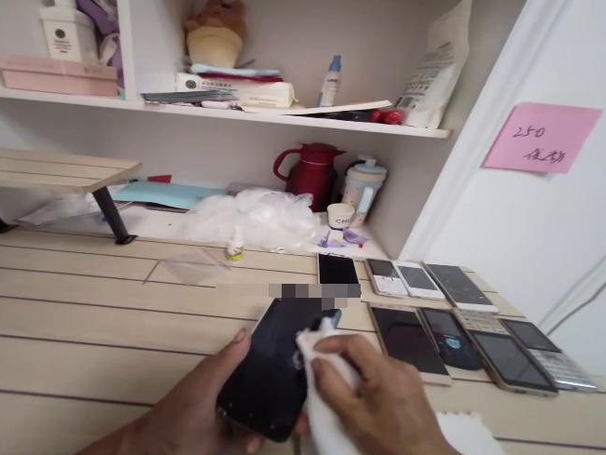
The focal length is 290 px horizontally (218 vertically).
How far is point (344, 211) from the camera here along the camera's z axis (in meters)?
0.762

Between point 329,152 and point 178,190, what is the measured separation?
0.464 meters

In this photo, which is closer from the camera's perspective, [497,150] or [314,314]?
[314,314]

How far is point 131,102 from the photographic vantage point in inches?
17.20

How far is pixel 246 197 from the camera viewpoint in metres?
0.735

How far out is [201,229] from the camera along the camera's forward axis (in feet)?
2.054

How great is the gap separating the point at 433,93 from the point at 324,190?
39.8cm

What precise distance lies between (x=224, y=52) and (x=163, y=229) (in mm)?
556

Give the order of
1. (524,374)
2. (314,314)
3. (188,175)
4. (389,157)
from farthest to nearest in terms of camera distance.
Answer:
(188,175) → (389,157) → (524,374) → (314,314)

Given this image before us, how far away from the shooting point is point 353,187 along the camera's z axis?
2.492 ft

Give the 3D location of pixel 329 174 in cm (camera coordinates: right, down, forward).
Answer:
(7.1, -19.5, 80.2)

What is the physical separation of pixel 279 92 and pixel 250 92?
66 millimetres

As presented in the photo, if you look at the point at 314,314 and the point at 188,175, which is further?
the point at 188,175

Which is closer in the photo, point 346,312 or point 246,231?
point 346,312

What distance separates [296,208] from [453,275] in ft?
1.166

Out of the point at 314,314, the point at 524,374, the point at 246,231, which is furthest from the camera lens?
the point at 246,231

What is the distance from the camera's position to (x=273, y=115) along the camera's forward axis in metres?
0.466

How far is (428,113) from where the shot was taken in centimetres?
50.6

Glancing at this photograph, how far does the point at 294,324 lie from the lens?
12.57 inches

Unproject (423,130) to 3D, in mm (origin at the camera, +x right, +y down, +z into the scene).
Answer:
(211, -228, 523)

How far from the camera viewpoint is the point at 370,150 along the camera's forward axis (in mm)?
871

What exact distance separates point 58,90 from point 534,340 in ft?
3.143

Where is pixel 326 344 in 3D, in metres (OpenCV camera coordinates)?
(0.019, 0.141, 0.303)
